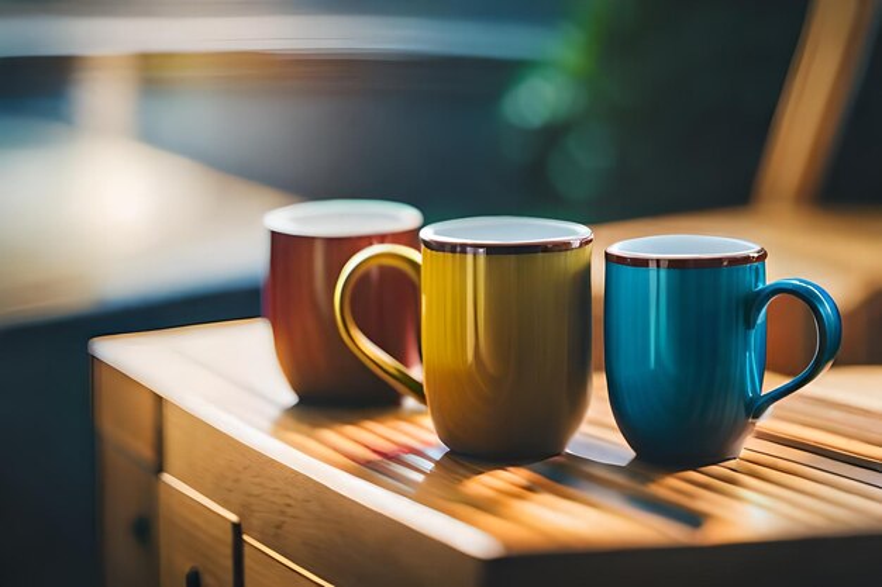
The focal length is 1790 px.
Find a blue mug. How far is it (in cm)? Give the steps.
Pixel: (698, 342)
Edge pixels: (675, 463), (715, 238)
Span in the image = sqrt((715 - 675)^2 + (463 - 238)^2) = 229 px
Real span ≈ 10.5 cm
Depth = focal length * real span / span in the image = 1790 * 10.5 / 229 = 82.1 cm
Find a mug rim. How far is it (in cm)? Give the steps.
Pixel: (505, 244)
Edge pixels: (420, 237), (593, 235)
Span in the image = sqrt((593 - 420)^2 + (237 - 235)^2) = 173 px
Real span ≈ 8.1 cm
Depth = focal length * real span / span in the image = 1790 * 8.1 / 173 = 83.8 cm
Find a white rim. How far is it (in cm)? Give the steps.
Pixel: (503, 227)
Edge pixels: (420, 231), (591, 231)
Span in the image = 591 - 420 = 171 px
Real span ≈ 8.5 cm
Depth = focal length * real span / span in the image = 1790 * 8.5 / 171 = 89.0 cm
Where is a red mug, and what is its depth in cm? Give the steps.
Pixel: (313, 296)
Edge pixels: (337, 200), (340, 403)
Span in the image = sqrt((340 - 337)^2 + (403 - 200)^2) = 203 px
Real span ≈ 10.6 cm
Depth = focal length * real span / span in the image = 1790 * 10.6 / 203 = 93.5 cm
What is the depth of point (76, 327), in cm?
114.6
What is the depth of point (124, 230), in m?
1.151
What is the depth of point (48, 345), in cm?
114.2
